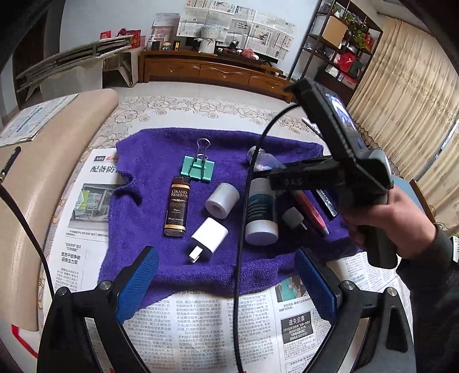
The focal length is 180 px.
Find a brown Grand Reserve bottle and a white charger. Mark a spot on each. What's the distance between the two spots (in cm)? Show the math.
Brown Grand Reserve bottle: pixel (175, 217), depth ≈ 18.5 cm
White charger: pixel (211, 233), depth ≈ 16.5 cm
Difference across the image ≈ 4.2 cm
Depth difference = 18.5 - 16.5 = 2.0 cm
Total distance = sqrt(difference across the image^2 + depth difference^2) = sqrt(4.2^2 + 2.0^2) = 4.7 cm
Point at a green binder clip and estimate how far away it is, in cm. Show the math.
Position in the image: (196, 167)
Opposite edges: (186, 155), (214, 162)
Apparent span = sqrt((214 - 186)^2 + (162 - 155)^2) = 29 px
Real span ≈ 3.8 cm
Depth = focal length * real span / apparent span = 180 * 3.8 / 29 = 23.6 cm
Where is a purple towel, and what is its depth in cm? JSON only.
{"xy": [152, 155], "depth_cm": 22.8}
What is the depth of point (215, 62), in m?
1.459
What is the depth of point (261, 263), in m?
0.150
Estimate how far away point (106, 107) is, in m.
0.280
